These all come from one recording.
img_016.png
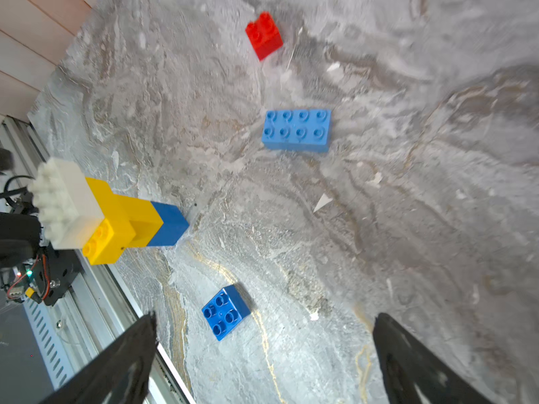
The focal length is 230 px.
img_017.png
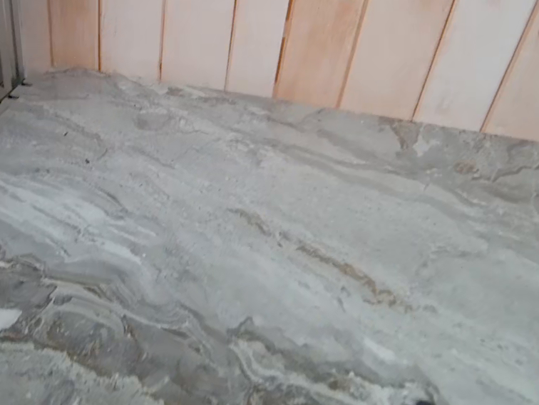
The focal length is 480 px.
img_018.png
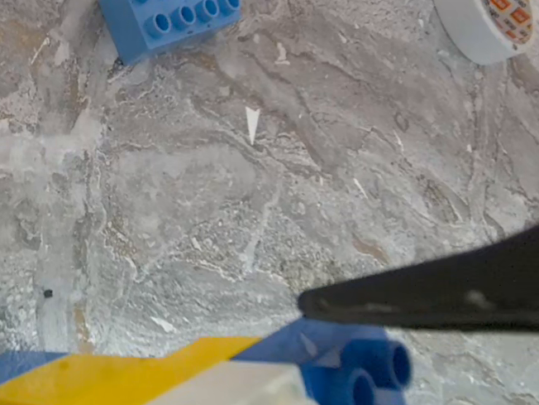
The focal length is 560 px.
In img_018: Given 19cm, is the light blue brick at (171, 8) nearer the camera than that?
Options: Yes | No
No
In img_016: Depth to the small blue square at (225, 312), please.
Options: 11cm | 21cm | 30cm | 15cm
21cm
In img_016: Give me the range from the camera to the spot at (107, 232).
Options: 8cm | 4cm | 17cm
17cm
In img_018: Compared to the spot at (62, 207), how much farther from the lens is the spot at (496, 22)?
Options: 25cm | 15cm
25cm
